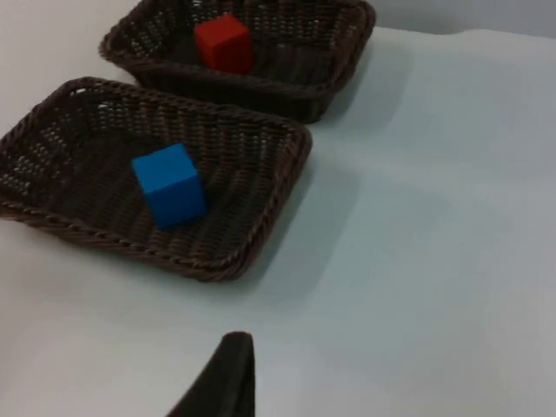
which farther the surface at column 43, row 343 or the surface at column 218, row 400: The surface at column 43, row 343.
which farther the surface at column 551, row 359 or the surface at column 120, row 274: The surface at column 120, row 274.
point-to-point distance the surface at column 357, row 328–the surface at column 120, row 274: 21.7 cm.
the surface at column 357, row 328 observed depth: 42.9 cm.
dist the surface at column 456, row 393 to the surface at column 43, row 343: 32.8 cm.
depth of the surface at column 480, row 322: 42.6 cm.
